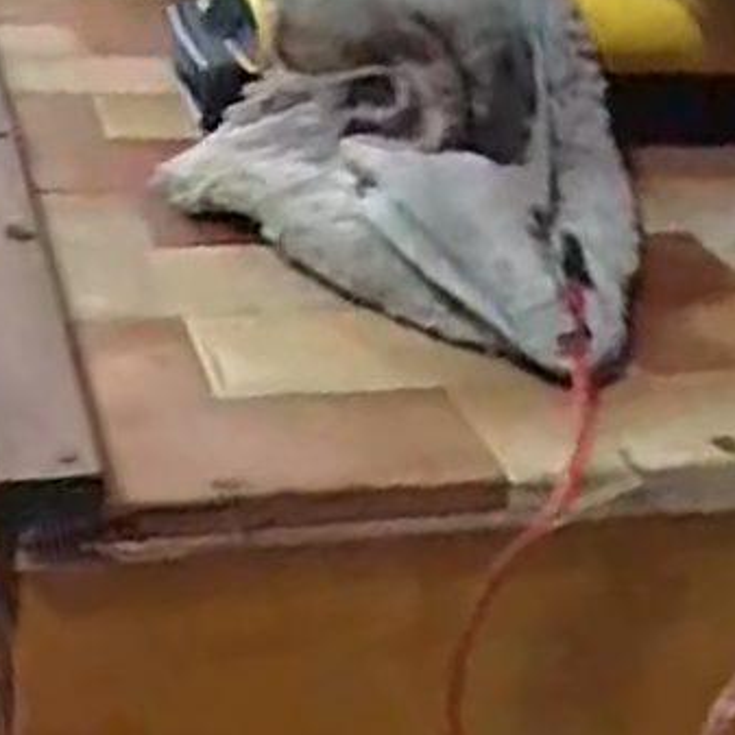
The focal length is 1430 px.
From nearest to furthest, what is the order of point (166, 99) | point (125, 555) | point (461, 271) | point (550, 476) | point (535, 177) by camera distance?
1. point (125, 555)
2. point (550, 476)
3. point (461, 271)
4. point (535, 177)
5. point (166, 99)

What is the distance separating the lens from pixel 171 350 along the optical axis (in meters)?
0.323

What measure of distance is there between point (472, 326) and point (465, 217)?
26mm

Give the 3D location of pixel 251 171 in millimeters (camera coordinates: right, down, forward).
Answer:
(-30, -52, 373)

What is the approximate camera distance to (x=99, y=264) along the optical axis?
13.97 inches

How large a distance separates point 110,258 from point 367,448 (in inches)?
3.96

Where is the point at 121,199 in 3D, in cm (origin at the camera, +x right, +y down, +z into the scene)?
(-6.9, -4.7, 39.4)

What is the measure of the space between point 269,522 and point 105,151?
0.180m

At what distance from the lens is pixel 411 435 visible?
0.995 ft

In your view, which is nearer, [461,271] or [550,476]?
[550,476]

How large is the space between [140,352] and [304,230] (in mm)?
56

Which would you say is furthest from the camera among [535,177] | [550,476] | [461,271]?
[535,177]

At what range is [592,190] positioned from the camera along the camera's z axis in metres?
0.393

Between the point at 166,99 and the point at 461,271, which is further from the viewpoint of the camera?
the point at 166,99

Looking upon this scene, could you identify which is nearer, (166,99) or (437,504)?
(437,504)

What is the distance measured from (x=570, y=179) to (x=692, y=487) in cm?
12.0

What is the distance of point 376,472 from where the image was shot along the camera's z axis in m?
0.287

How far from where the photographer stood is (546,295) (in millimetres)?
330

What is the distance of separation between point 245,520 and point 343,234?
9.5 centimetres

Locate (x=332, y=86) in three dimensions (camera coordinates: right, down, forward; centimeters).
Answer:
(-0.9, -7.6, 38.4)

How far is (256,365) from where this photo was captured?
31.6 cm

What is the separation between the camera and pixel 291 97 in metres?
0.395

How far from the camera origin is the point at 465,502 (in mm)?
291
